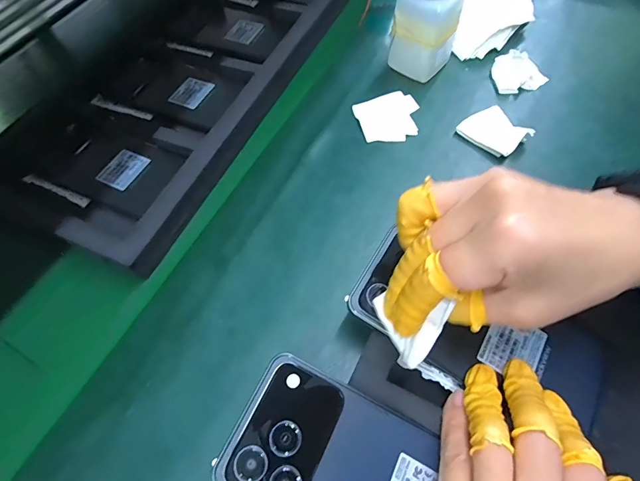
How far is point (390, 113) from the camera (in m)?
0.379
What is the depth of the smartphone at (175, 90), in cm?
41.5
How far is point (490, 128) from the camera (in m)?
0.354
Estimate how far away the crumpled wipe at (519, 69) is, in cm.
39.7
